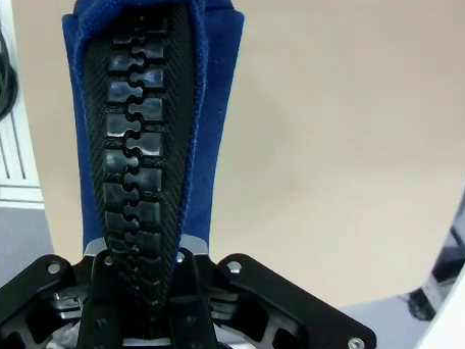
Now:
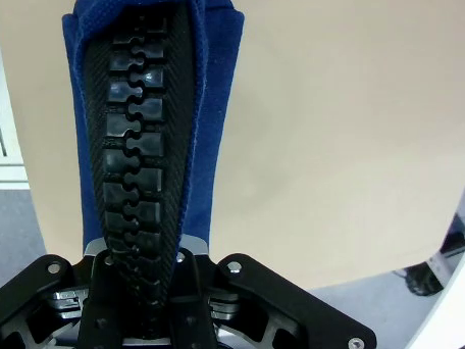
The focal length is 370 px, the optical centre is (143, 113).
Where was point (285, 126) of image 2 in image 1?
[273, 168]
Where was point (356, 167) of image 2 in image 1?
[341, 206]
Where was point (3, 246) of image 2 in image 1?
[18, 256]
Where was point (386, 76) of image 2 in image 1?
[372, 124]
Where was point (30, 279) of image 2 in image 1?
on the gripper
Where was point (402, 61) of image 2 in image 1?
[387, 111]
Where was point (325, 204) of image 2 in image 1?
[312, 238]
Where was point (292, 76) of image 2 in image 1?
[280, 124]
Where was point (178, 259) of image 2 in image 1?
on the gripper
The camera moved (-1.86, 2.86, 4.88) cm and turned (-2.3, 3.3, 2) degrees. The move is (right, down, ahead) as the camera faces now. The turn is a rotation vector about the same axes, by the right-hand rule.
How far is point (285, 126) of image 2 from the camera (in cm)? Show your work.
Match in image 1: (273, 168)
Lens distortion: too large to triangulate
Estimated depth ≈ 36.1 cm
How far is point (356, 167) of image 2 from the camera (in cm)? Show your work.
Match in image 1: (341, 206)
Lens distortion: too large to triangulate
Estimated depth ≈ 37.8 cm
